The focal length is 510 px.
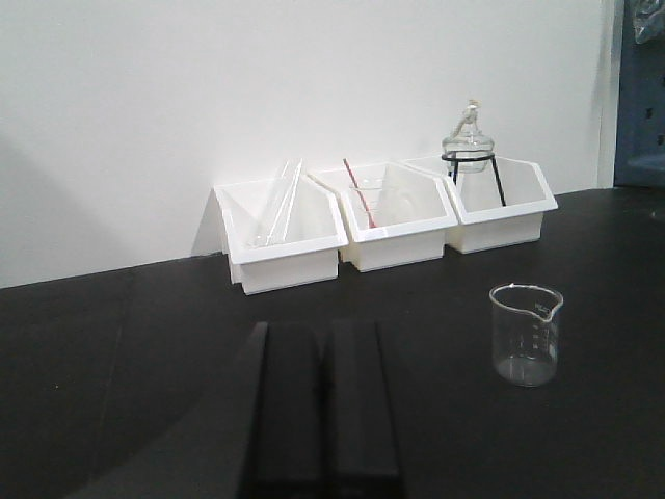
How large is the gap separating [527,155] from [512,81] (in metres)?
0.146

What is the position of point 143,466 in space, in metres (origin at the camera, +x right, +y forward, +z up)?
(-0.024, 0.068, -0.032)

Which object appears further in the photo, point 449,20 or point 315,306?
point 449,20

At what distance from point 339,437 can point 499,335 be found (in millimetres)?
402

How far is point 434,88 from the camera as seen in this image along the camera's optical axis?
90.7cm

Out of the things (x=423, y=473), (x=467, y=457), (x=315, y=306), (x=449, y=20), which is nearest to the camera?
(x=423, y=473)

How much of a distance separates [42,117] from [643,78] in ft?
3.441

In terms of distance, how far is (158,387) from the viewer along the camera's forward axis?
486 mm

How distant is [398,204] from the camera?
33.67 inches

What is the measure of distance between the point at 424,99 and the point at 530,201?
0.854ft

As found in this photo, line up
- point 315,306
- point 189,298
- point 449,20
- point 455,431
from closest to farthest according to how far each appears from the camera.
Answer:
point 455,431 → point 315,306 → point 189,298 → point 449,20

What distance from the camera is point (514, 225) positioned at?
76.2 cm

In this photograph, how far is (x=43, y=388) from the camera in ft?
1.640

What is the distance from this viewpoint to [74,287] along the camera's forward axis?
759 mm

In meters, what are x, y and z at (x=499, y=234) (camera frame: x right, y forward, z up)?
(0.263, 0.760, -0.012)

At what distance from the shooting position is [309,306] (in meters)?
0.630

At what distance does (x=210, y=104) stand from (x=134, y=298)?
12.62 inches

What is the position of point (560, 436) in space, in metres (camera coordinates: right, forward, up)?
(0.175, 0.377, -0.153)

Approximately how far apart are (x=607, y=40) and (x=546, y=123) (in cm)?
19.0

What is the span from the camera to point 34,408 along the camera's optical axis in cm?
46.9

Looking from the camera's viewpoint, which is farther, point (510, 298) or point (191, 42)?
point (191, 42)

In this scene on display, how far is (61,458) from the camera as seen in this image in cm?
39.9

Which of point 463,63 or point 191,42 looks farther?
point 463,63
